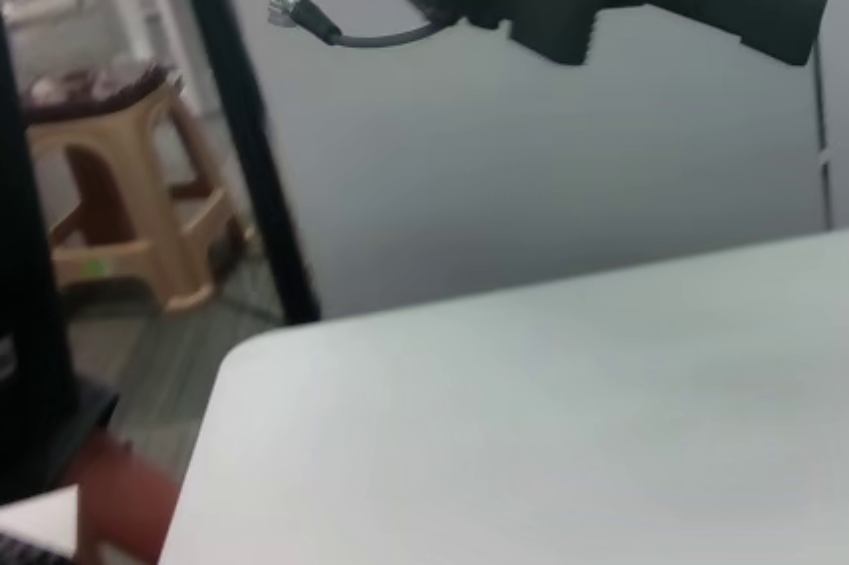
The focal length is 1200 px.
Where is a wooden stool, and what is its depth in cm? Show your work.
Pixel: (102, 117)
Opposite edges: (113, 70), (157, 298)
Size in pixels = √((157 - 113)² + (298 - 70)²) = 232 px
Actual size ≈ 46.1 cm
Distance = focal length × actual size / size in pixels = 1200 × 46.1 / 232 = 238.4 cm
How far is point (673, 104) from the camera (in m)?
0.828
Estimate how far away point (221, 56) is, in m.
0.998
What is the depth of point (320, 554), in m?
0.560
